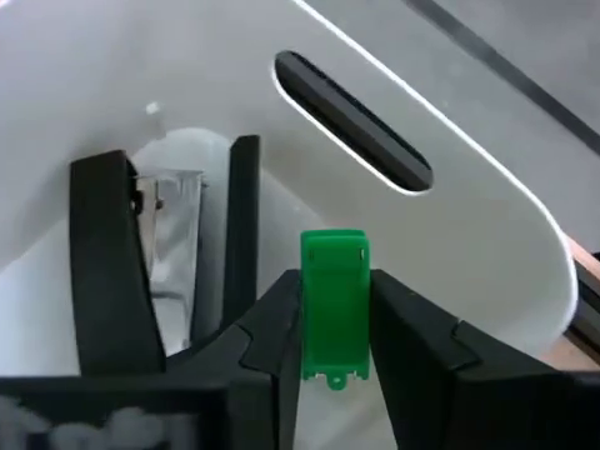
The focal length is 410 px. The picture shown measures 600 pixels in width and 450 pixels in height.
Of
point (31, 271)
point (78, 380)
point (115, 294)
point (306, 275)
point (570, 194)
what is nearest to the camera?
point (78, 380)

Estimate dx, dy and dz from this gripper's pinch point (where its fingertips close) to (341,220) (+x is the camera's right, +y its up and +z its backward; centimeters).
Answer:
(0.4, 2.0, -4.6)

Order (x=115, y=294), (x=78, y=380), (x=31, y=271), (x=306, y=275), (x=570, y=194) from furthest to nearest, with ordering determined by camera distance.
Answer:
(x=570, y=194) → (x=31, y=271) → (x=115, y=294) → (x=306, y=275) → (x=78, y=380)

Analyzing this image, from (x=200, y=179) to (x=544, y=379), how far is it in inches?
4.60

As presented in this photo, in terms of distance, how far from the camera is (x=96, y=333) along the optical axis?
11.3cm

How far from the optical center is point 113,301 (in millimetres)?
115

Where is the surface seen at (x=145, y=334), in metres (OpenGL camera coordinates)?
(-0.044, -0.031, -0.115)

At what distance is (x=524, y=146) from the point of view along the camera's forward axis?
1240 millimetres

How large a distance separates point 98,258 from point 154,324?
2.5 centimetres

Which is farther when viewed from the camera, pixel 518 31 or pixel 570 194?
pixel 518 31

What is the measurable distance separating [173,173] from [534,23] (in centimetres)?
163.7

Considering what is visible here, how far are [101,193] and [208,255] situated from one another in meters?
0.041

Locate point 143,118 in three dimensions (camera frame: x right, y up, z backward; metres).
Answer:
(-0.055, 0.037, -0.143)

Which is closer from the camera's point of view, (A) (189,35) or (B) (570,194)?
(A) (189,35)

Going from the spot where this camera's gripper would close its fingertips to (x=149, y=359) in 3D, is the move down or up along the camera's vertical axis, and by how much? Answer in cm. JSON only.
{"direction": "down", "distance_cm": 1.9}

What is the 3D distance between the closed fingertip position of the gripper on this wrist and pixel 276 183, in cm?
6.4

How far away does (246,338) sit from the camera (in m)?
0.068

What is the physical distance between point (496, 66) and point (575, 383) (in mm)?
1509

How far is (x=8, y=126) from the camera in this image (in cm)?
10.5

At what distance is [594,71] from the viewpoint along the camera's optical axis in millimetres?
1349

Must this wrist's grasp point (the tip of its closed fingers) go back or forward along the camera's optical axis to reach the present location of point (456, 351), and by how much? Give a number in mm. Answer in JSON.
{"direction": "back", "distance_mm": 46}

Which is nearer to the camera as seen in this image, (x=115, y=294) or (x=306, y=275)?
(x=306, y=275)

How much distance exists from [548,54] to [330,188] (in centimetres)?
156.6

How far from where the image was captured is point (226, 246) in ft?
0.419

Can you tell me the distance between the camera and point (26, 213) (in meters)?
0.135

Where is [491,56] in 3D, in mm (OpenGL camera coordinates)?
(627, 550, -1315)

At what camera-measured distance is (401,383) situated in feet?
0.263
